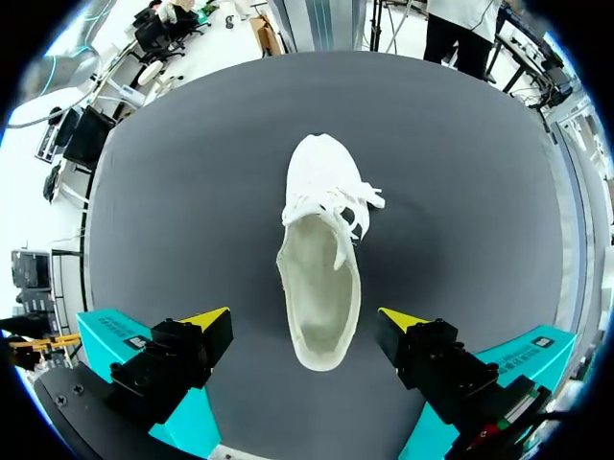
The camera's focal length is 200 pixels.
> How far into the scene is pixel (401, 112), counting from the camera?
roughly 28.7 cm
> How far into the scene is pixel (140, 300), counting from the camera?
roughly 33.2 cm
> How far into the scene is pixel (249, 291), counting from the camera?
roughly 29.4 cm
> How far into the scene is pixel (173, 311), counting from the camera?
roughly 31.3 cm
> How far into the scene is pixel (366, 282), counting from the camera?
roughly 27.0 cm
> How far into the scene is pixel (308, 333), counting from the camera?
roughly 19.6 cm
